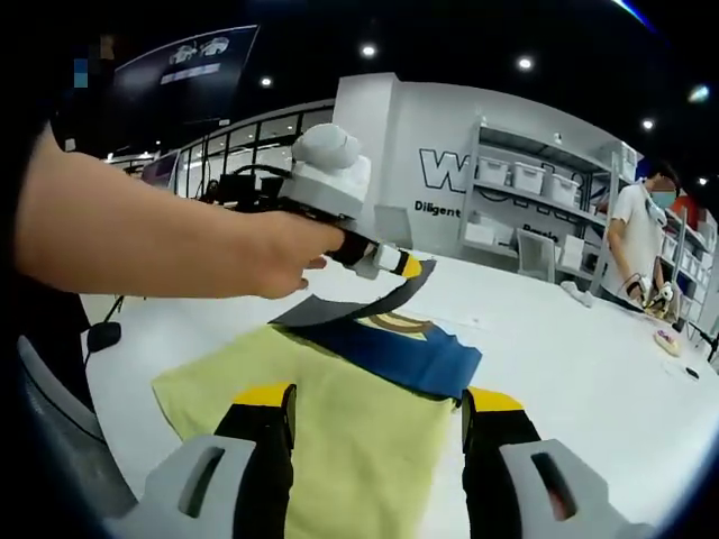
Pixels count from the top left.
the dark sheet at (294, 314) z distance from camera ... 16.4 inches.
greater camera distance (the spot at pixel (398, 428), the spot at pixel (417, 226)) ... The spot at pixel (417, 226).
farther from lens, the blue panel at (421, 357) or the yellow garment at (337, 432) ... The blue panel.
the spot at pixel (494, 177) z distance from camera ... 68.6 inches.
